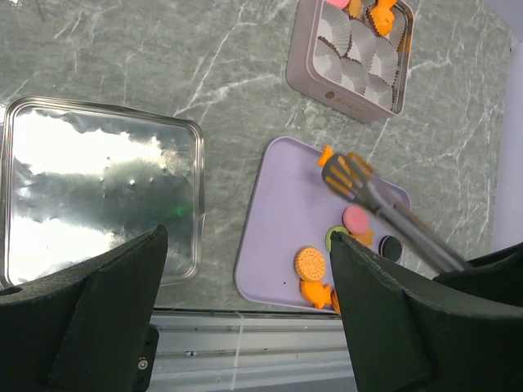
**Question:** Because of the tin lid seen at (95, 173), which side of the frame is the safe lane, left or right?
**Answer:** right

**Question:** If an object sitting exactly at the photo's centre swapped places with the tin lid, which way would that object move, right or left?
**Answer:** left

